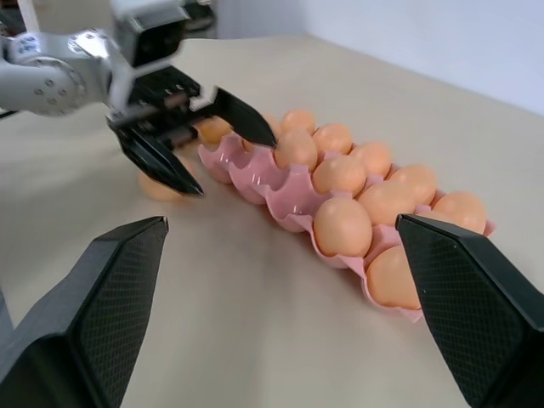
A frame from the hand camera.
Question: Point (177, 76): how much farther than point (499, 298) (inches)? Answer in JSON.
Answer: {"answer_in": 7.8}

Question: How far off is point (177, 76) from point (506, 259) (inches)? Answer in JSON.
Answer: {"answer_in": 9.9}

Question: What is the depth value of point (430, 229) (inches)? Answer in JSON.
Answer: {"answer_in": 3.4}

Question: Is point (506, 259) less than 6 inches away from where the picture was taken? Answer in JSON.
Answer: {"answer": true}

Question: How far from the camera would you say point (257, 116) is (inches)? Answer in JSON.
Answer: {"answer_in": 10.5}

